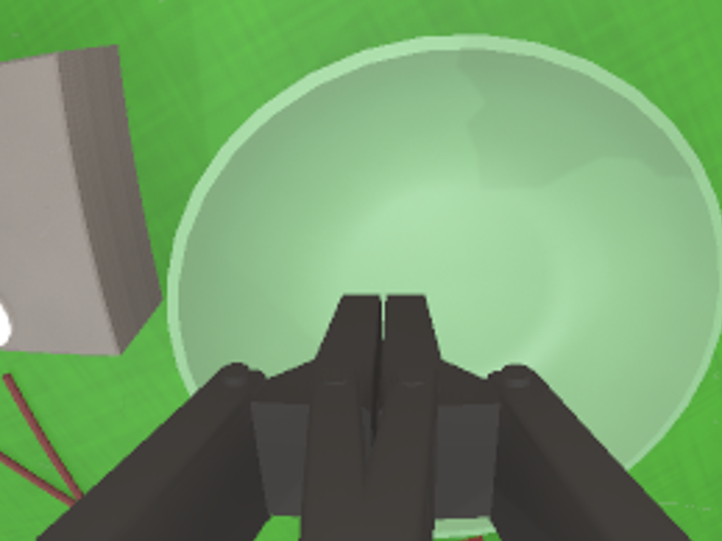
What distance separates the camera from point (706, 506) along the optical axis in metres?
0.22

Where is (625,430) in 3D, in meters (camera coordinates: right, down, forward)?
(0.077, 0.051, 0.165)

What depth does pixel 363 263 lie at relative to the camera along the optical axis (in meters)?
0.17

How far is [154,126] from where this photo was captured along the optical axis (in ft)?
0.54

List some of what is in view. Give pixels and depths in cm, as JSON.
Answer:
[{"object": "box", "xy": [15, 202], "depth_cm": 13.7}, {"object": "bowl", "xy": [472, 218], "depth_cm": 16.6}]

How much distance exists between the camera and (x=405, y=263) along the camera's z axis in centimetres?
17.3

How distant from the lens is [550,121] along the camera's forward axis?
0.14m

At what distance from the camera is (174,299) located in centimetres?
14.4

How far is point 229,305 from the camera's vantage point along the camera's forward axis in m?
0.16

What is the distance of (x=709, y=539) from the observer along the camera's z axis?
229 millimetres
